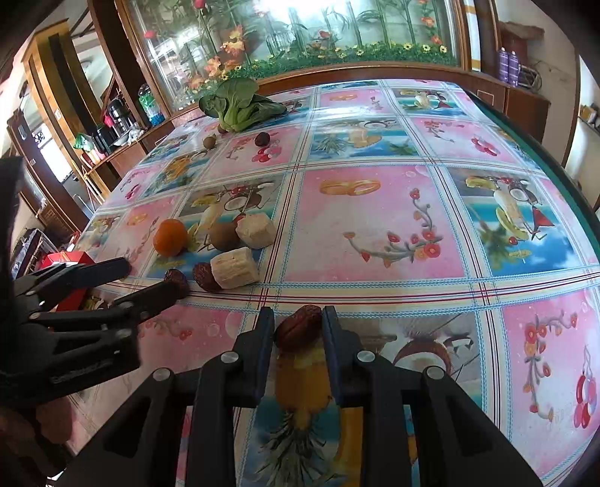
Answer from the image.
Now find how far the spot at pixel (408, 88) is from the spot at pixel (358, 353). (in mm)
476 millimeters
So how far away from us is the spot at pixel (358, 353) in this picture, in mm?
78 millimeters
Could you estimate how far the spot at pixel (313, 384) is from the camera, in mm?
102 millimeters
